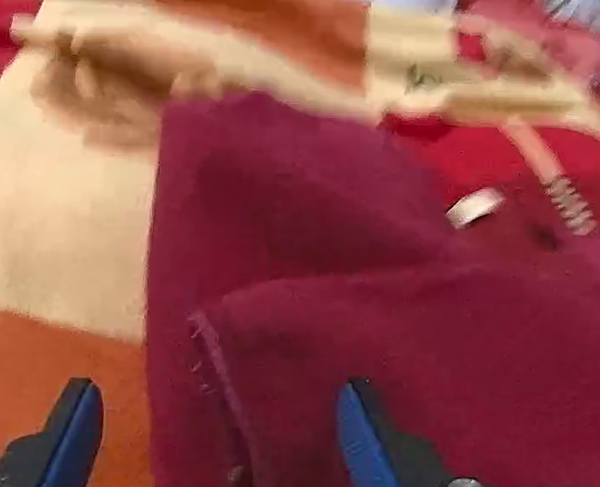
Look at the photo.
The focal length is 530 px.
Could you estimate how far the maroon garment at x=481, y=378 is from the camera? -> 5.6 inches.
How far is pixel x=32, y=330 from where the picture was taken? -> 5.9 inches from the camera.
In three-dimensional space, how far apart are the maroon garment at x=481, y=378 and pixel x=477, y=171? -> It comes to 9.5 inches.
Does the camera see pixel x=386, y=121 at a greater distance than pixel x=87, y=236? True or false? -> True.
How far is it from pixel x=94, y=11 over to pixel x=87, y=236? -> Looks like 8.5 inches.
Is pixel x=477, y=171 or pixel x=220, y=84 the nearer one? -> Pixel x=220, y=84 is closest.
